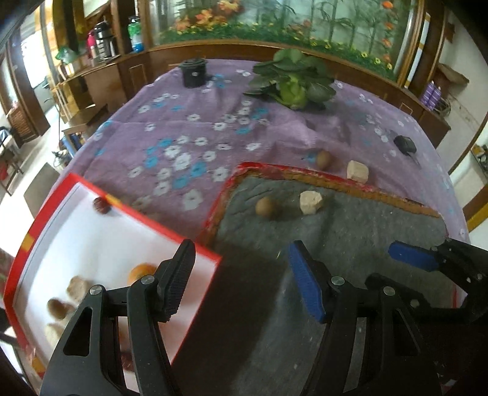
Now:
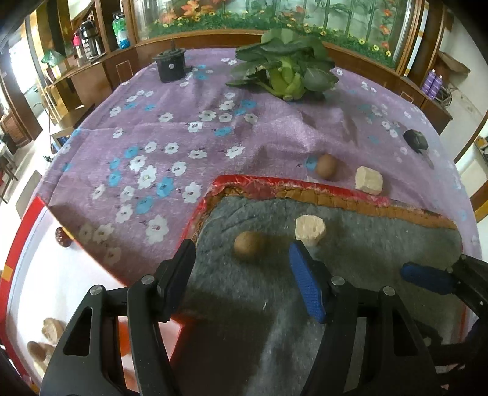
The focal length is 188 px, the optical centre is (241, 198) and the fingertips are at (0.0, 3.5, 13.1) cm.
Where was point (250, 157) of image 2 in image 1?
[265, 150]
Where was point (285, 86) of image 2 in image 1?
[292, 98]
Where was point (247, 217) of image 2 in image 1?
[264, 190]
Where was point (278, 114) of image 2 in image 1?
[286, 120]
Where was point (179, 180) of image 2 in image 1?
[210, 164]
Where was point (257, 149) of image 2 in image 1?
[270, 144]
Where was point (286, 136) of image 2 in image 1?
[292, 136]
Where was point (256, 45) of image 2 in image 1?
[269, 62]
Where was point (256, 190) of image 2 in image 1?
[270, 173]
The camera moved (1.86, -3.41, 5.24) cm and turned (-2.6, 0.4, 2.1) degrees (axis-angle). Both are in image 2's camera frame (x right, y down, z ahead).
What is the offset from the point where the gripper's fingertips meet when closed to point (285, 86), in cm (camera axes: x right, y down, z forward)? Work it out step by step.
In image 1: (292, 98)
Lens distortion: too large to triangulate
Depth by eye ≈ 24.4 cm
Right of the camera ≈ 6.7 cm
Down from the camera ≈ -17.1 cm
From the fingertips = (right, down, depth) - fingertips = (6.7, -17.1, 24.4) - (0.0, 3.5, 13.1) = (6.7, -20.6, 11.3) cm
Between the fingers? no
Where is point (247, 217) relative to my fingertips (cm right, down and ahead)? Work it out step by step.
In image 1: (264, 190)
Lens distortion: small
Without the rotation = (264, 190) rotated by (2.6, -0.4, -2.1) degrees = (262, 181)
Disparity in y = 181 - 217 = -36 px
Pixels from centre = 181 - 198 = -17 px
Depth = (focal length · move down - pixels from centre · move ahead) / disparity = (188 · (-3.41) - (-17) · 5.24) / (-36) = (-641.08 - (-89.08)) / (-36) = -552 / (-36) = 15.3 cm
Right of the camera = (x - centre x) · depth / focal length = (247 - 241) · 15.3 / 188 = 0.5 cm
Down from the camera = (y - centre y) · depth / focal length = (217 - 198) · 15.3 / 188 = 1.5 cm
From the fingertips = (right, down, depth) - fingertips = (0.5, 1.5, 15.3) - (0.0, 3.5, 13.1) = (0.5, -2.0, 2.2) cm
Between the fingers? no
